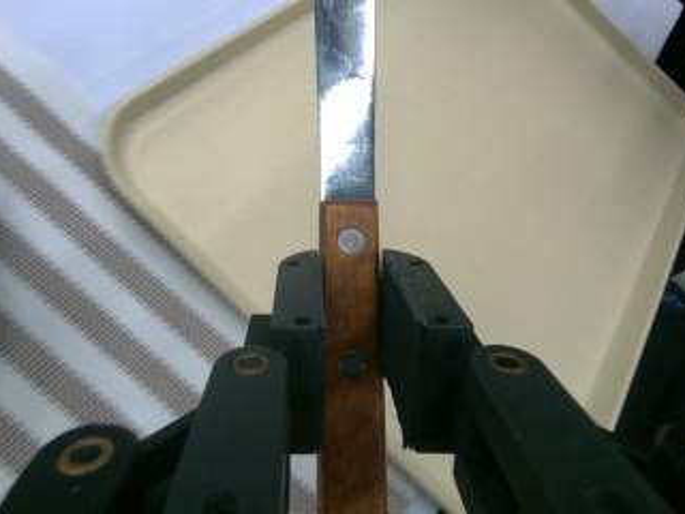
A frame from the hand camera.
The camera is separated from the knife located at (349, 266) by 97 millimetres.
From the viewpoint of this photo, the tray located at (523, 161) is 301 millimetres away.
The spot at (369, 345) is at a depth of 95 millimetres.
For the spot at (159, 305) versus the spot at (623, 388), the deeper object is the spot at (623, 388).
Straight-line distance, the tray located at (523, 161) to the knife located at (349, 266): 241 millimetres.
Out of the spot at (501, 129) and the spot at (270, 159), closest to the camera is the spot at (270, 159).
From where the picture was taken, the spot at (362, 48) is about 108 millimetres away.
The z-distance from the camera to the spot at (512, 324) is 250 millimetres.
